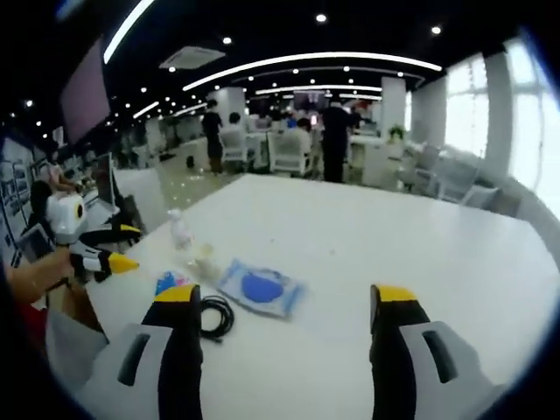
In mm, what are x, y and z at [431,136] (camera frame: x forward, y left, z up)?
(3235, -3623, 1704)

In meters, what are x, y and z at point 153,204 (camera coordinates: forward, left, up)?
(1.792, 1.529, 0.025)

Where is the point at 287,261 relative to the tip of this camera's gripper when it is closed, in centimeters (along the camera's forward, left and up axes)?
(38.6, 0.1, -10.1)

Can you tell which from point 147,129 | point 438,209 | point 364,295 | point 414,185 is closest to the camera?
point 364,295

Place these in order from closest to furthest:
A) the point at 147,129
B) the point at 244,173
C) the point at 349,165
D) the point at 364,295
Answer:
the point at 364,295
the point at 349,165
the point at 244,173
the point at 147,129

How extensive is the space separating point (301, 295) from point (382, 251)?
0.969ft

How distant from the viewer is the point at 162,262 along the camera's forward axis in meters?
0.497

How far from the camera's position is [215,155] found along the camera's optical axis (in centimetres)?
339.9

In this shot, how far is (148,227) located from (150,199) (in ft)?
1.099

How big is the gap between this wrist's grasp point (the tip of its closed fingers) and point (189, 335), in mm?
85

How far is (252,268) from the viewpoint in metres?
0.485

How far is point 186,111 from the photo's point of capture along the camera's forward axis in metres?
4.328

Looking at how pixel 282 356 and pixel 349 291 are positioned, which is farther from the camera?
pixel 349 291

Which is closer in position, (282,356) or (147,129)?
(282,356)

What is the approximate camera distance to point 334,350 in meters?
0.269

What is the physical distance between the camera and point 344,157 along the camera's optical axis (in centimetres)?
255.2

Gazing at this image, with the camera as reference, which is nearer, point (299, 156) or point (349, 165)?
point (299, 156)

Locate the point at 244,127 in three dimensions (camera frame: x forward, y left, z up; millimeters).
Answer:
(2864, 658, 1325)

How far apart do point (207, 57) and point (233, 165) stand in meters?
2.193

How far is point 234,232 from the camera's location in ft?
2.145

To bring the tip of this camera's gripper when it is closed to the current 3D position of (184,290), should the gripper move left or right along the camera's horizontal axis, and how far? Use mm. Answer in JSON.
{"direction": "left", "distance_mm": 71}

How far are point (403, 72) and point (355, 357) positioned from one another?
561.3cm

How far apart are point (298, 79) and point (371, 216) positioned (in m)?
5.551

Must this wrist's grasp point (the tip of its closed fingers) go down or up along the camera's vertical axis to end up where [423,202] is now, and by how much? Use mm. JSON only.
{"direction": "up", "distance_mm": 76}

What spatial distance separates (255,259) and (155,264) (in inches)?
13.77

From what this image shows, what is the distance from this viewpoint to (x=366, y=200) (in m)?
0.824

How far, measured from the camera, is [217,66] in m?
3.391
